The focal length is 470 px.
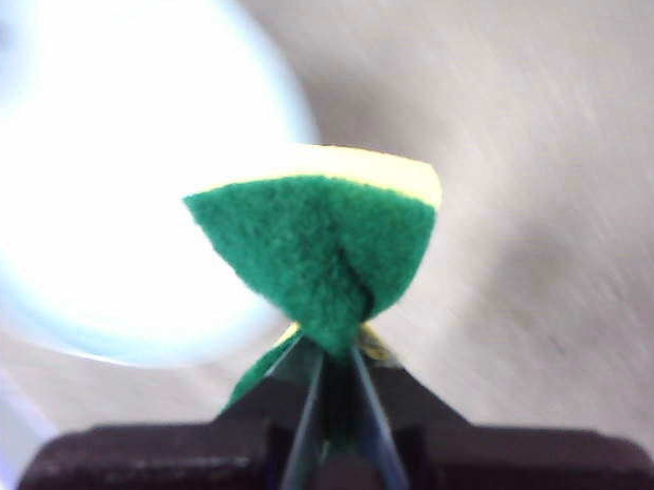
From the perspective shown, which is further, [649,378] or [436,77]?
[436,77]

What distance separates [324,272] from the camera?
11.3 centimetres

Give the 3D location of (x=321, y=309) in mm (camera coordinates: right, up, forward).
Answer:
(-1, -15, 112)

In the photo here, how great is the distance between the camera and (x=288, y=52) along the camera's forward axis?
37.5cm

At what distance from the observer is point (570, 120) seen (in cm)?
32.4

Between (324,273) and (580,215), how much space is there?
255mm

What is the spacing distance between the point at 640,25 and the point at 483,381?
0.275 meters

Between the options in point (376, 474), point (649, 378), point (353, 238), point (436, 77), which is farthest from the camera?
point (436, 77)

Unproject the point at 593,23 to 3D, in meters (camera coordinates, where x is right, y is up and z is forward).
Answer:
(0.193, 0.160, 0.338)

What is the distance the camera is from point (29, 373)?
0.345 metres

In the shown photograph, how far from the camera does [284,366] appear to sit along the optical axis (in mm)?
102

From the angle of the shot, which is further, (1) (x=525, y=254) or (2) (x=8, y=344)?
(2) (x=8, y=344)

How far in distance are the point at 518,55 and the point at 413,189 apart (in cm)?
27.5

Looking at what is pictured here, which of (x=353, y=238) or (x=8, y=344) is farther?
(x=8, y=344)

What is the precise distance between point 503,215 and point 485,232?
0.017 meters

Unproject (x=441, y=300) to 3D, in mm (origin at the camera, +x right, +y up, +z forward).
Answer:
(74, -36, 306)

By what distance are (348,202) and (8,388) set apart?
345mm

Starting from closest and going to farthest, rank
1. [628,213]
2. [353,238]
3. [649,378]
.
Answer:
[353,238] < [649,378] < [628,213]

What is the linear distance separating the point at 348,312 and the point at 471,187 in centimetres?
23.7

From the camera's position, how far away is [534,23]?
0.347 m

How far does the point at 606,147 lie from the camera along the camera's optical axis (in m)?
0.315

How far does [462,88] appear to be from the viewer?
345mm

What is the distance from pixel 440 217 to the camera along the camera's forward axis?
0.323 meters
